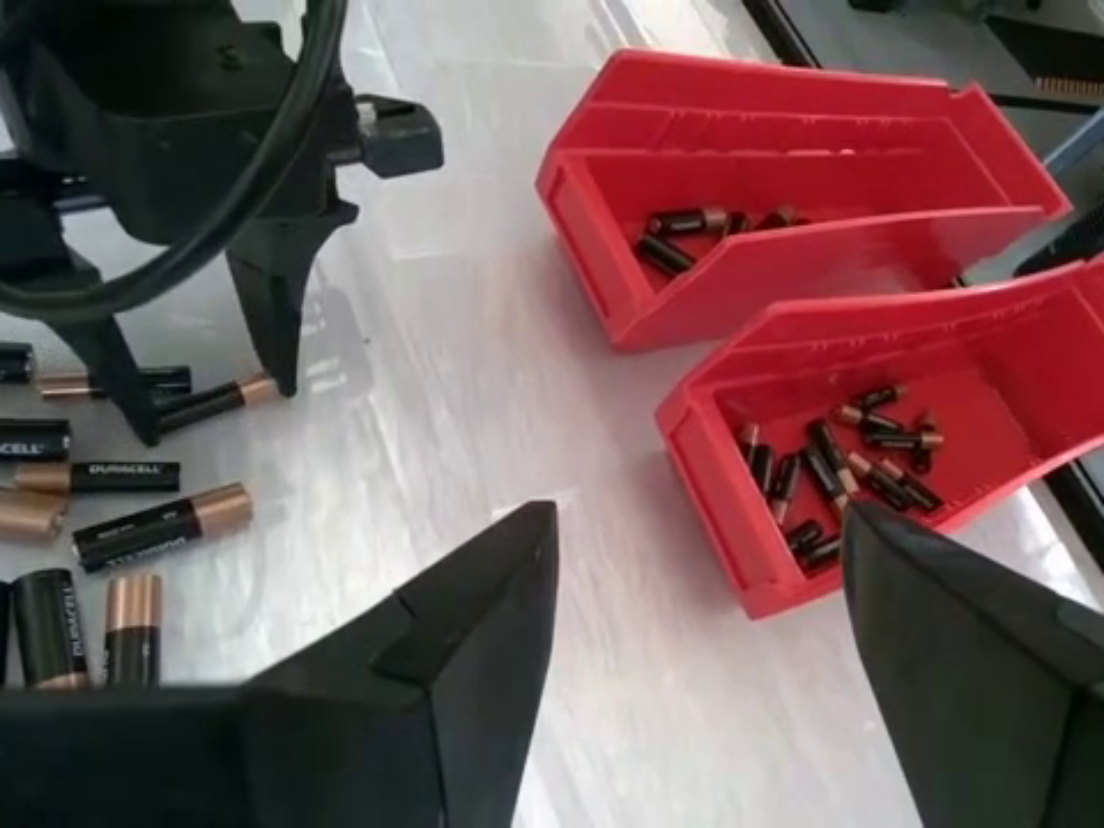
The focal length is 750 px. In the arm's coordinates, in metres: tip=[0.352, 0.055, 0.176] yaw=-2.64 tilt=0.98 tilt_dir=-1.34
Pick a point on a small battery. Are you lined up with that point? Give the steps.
Small battery: pixel (44, 594)
Where the gripper would land if lowered vertically: (466, 731)
Gap right in the image ~ -0.128 m
Gap up in the image ~ 0.025 m
Image right, in the arm's axes = (cos(yaw), sin(yaw)) = (cos(-2.64), sin(-2.64)) = (-0.877, -0.481)
Image up, in the arm's axes = (-sin(yaw), cos(yaw)) = (0.481, -0.877)
Move = gap right * image right + gap up * image up = -0.128 * (-0.877, -0.481) + 0.025 * (0.481, -0.877) = (0.124, 0.040) m
Goal = tip + move = (0.352, 0.055) + (0.124, 0.040) = (0.476, 0.095) m
Distance to move = sqrt(0.124**2 + 0.040**2) = 0.130 m
Lined up (within 0.02 m)? 0.130 >= 0.02, so no
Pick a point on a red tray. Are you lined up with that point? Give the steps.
Red tray: pixel (898, 159)
Where the gripper would land if lowered vertically: (466, 731)
Gap right in the image ~ 0.230 m
Gap up in the image ~ 0.356 m
Image right, in the arm's axes = (cos(yaw), sin(yaw)) = (cos(-2.64), sin(-2.64)) = (-0.877, -0.481)
Image up, in the arm's axes = (-sin(yaw), cos(yaw)) = (0.481, -0.877)
Move = gap right * image right + gap up * image up = 0.230 * (-0.877, -0.481) + 0.356 * (0.481, -0.877) = (-0.030, -0.423) m
Goal = tip + move = (0.352, 0.055) + (-0.030, -0.423) = (0.322, -0.368) m
Distance to move = sqrt((-0.030)**2 + (-0.423)**2) = 0.424 m
Lined up (within 0.02 m)? 0.424 >= 0.02, so no
